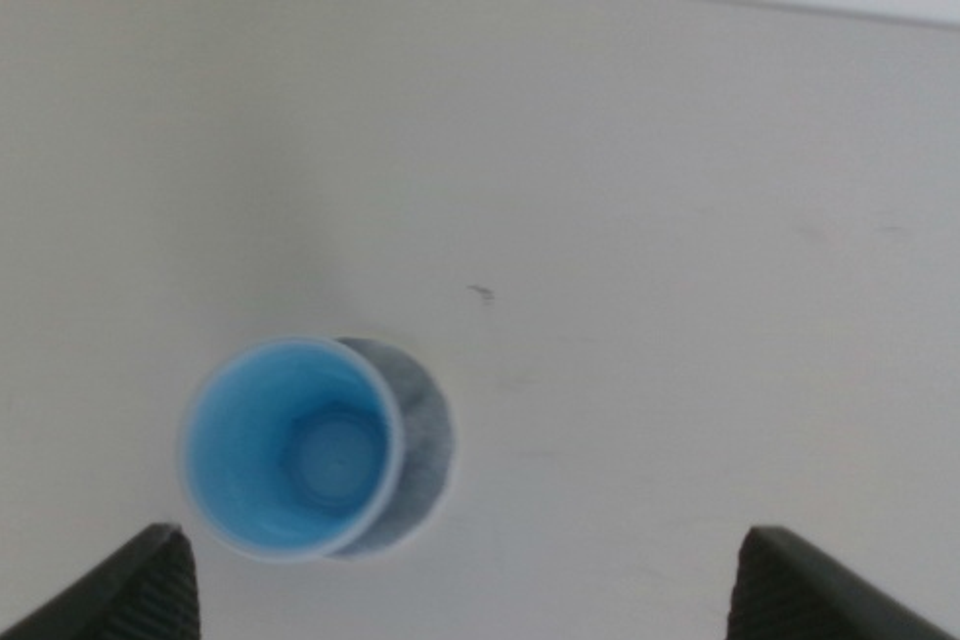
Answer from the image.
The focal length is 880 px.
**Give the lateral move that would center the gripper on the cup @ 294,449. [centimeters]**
5.7 left

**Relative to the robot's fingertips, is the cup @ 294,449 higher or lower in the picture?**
higher

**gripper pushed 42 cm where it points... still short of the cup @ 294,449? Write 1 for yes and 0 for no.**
0

